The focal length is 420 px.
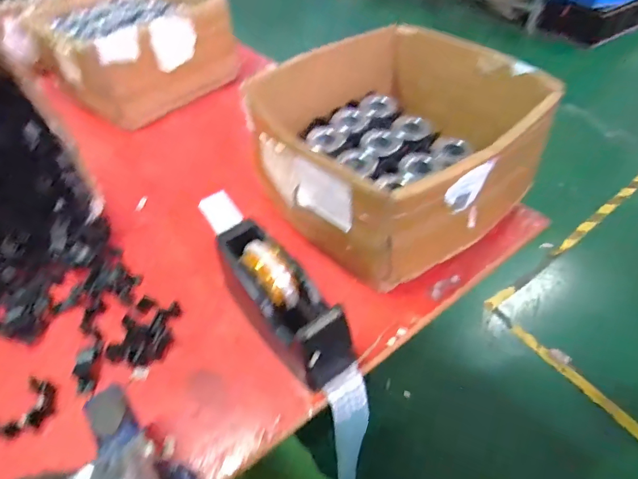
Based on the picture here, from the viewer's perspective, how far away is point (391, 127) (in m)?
0.659

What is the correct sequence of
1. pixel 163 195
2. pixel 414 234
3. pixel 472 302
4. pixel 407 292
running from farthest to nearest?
1. pixel 472 302
2. pixel 163 195
3. pixel 407 292
4. pixel 414 234

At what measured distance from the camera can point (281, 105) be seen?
63.1cm

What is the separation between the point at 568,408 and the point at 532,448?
6.74 inches

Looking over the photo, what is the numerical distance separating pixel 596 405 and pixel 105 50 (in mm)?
1546

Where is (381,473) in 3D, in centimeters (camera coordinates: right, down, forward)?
(18.2, 68.4, 121.4)

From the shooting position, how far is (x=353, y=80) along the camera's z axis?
0.694m

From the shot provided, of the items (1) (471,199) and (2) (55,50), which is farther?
(2) (55,50)

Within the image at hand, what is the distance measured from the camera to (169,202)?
732mm

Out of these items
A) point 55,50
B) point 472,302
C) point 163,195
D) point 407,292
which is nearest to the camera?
point 407,292

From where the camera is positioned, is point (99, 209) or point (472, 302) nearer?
point (99, 209)

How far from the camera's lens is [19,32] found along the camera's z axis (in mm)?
918

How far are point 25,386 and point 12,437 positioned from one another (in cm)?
5.7

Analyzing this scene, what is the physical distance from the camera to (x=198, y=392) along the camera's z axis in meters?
0.476

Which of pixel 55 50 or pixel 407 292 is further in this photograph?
pixel 55 50

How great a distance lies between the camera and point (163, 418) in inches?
17.81

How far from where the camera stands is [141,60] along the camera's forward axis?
79.8cm

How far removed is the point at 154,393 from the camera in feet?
1.553

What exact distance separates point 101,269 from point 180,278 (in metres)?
0.107

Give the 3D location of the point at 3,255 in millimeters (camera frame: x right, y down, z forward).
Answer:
(-444, 23, 583)

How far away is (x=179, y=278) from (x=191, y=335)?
108mm

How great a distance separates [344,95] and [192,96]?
0.399m

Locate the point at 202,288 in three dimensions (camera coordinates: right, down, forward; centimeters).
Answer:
(-16.6, 7.0, 59.5)
